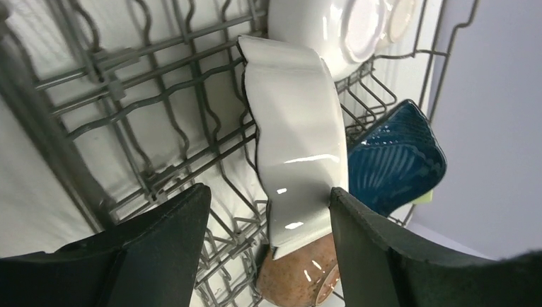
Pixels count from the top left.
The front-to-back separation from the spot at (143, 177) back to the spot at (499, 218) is 60.5 cm.
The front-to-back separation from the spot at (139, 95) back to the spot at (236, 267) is 14.8 cm.
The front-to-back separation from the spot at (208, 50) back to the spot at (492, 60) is 34.1 cm.
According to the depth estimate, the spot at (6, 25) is 13.3 cm from the camera.
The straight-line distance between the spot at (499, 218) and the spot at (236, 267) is 82.3 cm.
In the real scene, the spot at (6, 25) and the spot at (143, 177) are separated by 10.8 cm, point to point.
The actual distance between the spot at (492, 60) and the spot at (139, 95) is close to 62.9 cm.
